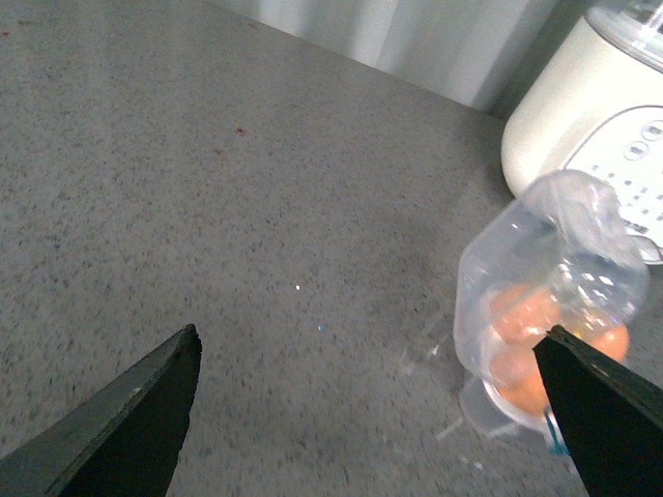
Depth reading at the spot at <657, 362>? -> About 34.0 centimetres.
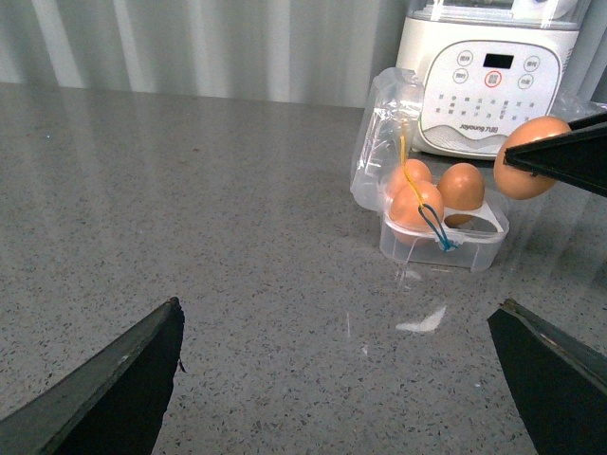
Depth reading at the spot at <53, 33>? -> About 72.3 centimetres.
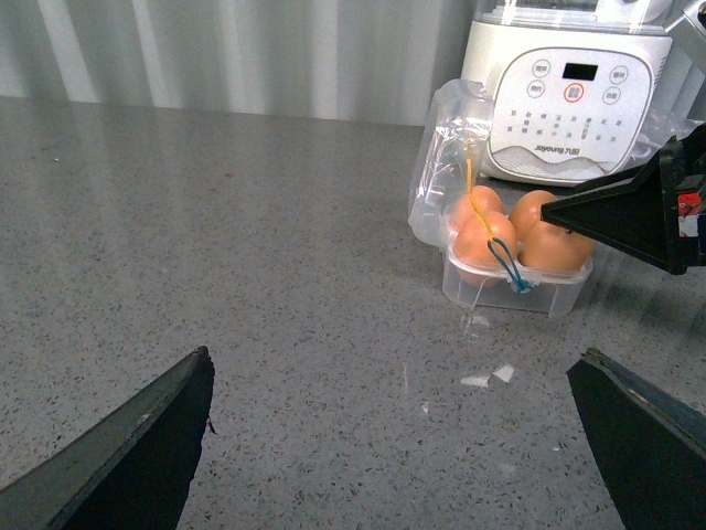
Depth reading at the spot at <455, 96>? -> About 27.9 centimetres.
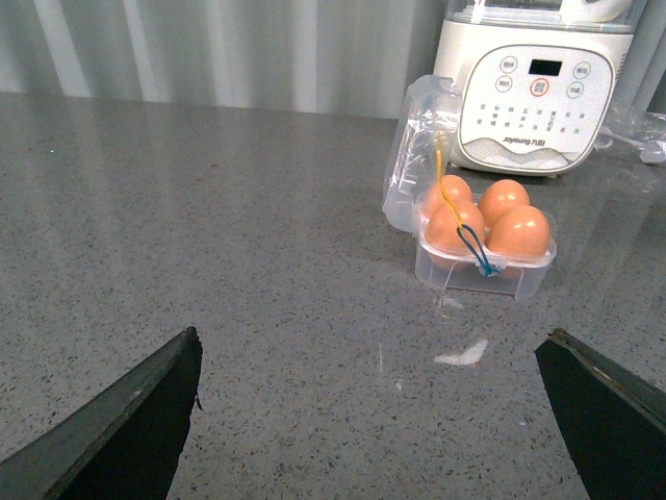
Depth reading at the spot at <328, 389>? -> About 23.5 centimetres.
